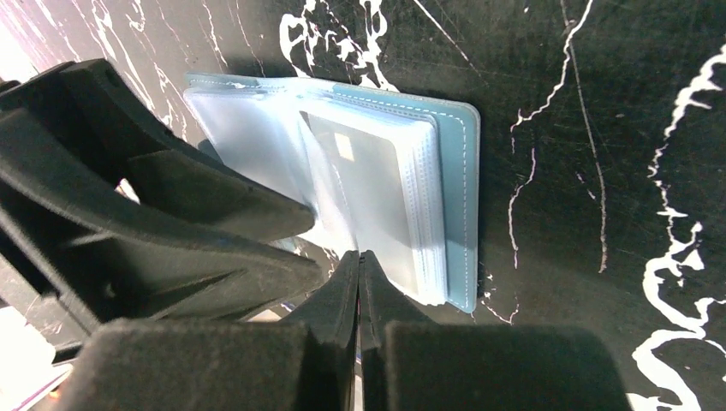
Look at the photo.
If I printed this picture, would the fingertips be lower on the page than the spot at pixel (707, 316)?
no

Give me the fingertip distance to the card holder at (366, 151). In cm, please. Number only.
4.2

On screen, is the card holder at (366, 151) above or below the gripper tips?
above

